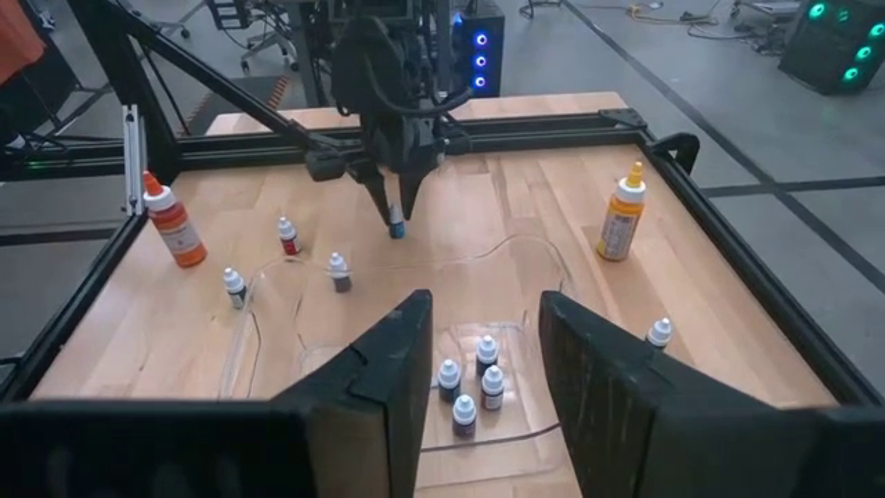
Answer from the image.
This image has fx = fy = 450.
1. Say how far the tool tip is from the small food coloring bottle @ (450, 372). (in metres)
0.278 m
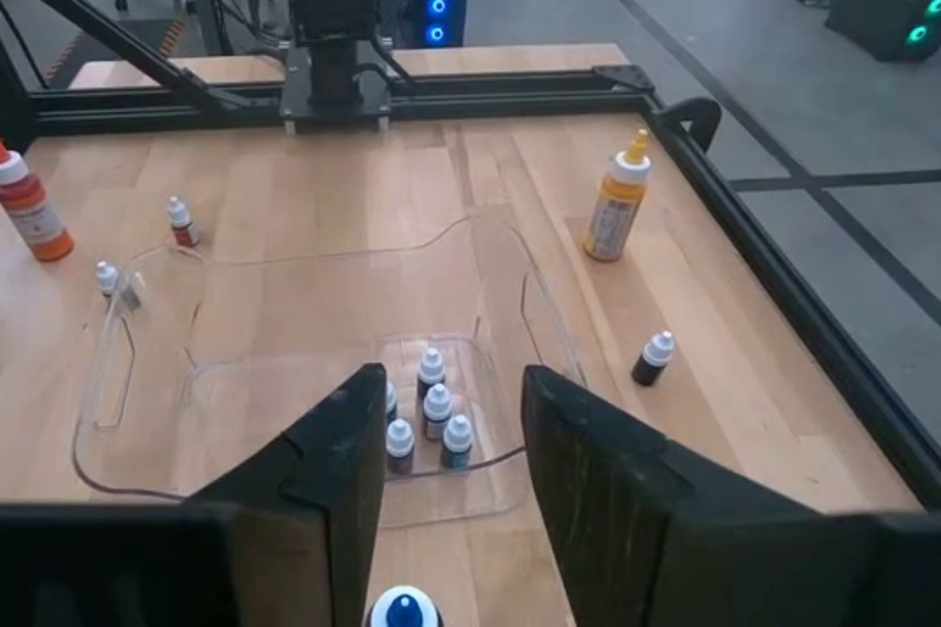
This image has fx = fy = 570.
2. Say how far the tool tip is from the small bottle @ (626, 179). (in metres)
0.403 m
